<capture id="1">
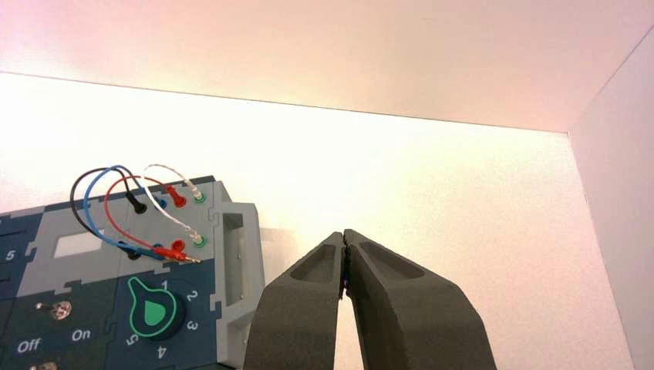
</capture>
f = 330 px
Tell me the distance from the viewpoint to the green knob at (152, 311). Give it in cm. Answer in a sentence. Measured from the camera, the green knob at (152, 311) is 29.3 centimetres away.
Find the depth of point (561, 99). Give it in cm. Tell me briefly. Point (561, 99) sits 47.5 centimetres from the camera.
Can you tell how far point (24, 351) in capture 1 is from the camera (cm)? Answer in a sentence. Along the camera's viewing axis, point (24, 351) in capture 1 is 29.8 centimetres out.
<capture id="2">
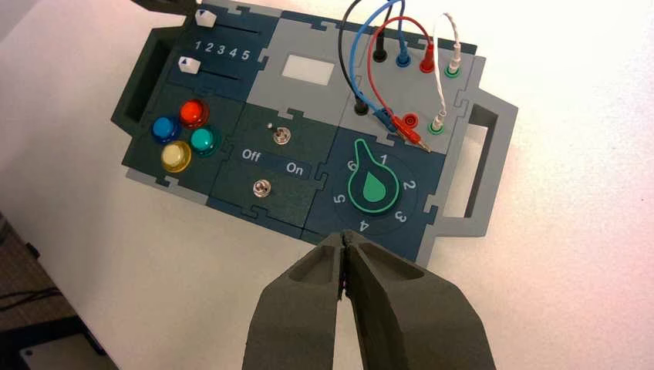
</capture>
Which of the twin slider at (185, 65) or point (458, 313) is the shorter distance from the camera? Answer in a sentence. Comparing the twin slider at (185, 65) with point (458, 313), the nearer to the camera is point (458, 313).
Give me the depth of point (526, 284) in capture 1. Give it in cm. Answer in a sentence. The camera's distance to point (526, 284) in capture 1 comes out to 39.8 centimetres.
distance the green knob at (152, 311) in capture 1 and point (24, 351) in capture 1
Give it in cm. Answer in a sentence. A straight line from the green knob at (152, 311) in capture 1 to point (24, 351) in capture 1 would be 12.6 centimetres long.
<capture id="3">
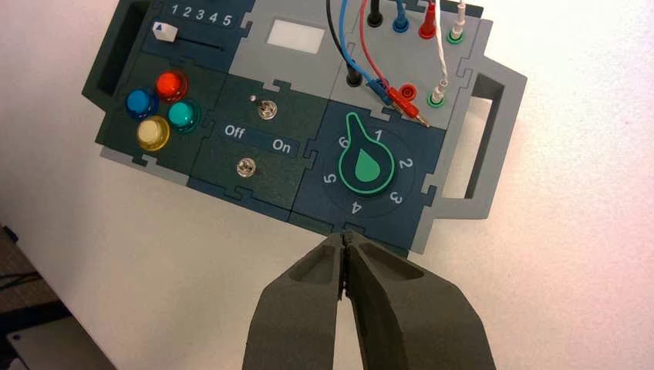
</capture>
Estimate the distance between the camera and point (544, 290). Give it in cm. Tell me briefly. Looking through the camera, point (544, 290) is about 30.7 centimetres away.
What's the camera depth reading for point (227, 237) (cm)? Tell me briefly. The photo places point (227, 237) at a depth of 36.9 centimetres.
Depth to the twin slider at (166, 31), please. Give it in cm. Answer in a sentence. The photo places the twin slider at (166, 31) at a depth of 30.5 centimetres.
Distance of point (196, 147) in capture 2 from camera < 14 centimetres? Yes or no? No
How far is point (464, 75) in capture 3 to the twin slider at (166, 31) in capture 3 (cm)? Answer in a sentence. Going straight from point (464, 75) in capture 3 to the twin slider at (166, 31) in capture 3 covers 27.0 centimetres.
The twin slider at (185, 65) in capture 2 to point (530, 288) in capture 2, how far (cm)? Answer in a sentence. The straight-line distance between the twin slider at (185, 65) in capture 2 and point (530, 288) in capture 2 is 41.9 centimetres.
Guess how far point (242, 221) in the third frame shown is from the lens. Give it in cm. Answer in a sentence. Point (242, 221) in the third frame shown appears at a camera distance of 36.8 centimetres.
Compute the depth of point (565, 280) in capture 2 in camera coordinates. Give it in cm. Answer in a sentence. From the lens, point (565, 280) in capture 2 is about 32.3 centimetres away.
